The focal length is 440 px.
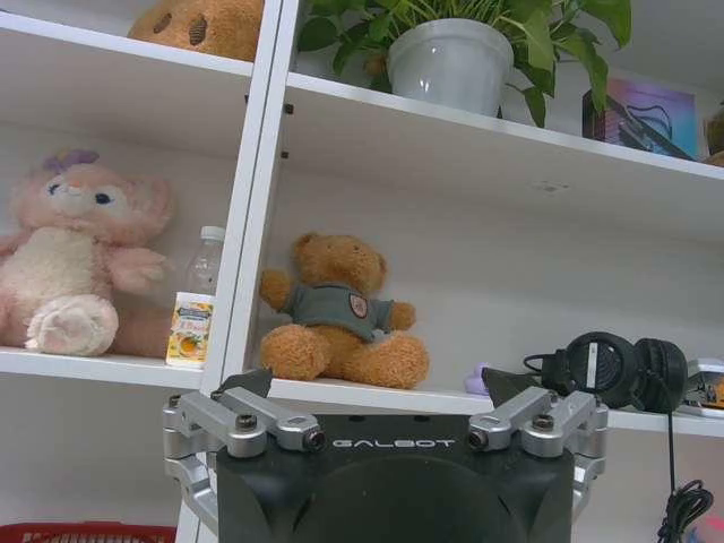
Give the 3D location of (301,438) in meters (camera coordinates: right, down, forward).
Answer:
(-0.015, 0.046, 0.125)

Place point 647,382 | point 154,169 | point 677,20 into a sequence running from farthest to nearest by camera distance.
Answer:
point 677,20, point 154,169, point 647,382

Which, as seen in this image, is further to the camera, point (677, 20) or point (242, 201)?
point (677, 20)

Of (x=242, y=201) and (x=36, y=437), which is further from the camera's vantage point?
(x=36, y=437)

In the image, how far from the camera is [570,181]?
66.4 cm

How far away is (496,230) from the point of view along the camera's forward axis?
785mm

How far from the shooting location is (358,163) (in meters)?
0.68

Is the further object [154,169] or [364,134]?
[154,169]

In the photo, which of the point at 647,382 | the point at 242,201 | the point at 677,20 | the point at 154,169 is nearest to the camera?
the point at 242,201

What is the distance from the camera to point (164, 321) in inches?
23.78

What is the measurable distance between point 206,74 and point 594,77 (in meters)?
0.49

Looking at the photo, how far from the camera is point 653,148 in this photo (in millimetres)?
674

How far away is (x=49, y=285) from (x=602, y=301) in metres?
0.86

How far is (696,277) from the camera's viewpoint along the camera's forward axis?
2.793ft

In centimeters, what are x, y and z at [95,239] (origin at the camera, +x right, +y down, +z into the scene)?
(-33.1, -4.5, 56.0)

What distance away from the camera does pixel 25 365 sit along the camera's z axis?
1.344 feet

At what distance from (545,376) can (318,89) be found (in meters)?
0.51

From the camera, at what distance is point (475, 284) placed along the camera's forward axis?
764 millimetres

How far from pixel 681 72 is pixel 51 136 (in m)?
1.17

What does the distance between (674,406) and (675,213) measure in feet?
1.12

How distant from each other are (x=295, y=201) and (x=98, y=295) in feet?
1.04

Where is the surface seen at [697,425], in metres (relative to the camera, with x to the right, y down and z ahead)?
(0.416, 0.184, 0.536)

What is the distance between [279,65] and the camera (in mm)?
506
